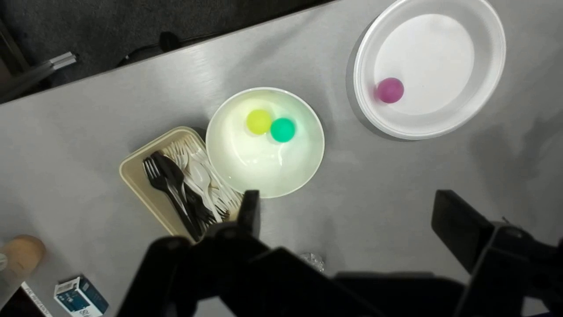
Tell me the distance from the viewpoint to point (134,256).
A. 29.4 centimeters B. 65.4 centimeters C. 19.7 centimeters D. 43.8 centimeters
B
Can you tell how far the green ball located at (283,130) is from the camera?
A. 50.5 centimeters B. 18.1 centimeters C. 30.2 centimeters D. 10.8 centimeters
A
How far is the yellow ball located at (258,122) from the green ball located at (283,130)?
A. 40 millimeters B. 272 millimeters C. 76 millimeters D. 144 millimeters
A
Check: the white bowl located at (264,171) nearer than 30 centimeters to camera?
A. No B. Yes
A
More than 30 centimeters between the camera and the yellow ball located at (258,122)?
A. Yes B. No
A
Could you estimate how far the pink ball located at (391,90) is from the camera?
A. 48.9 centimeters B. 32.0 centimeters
A
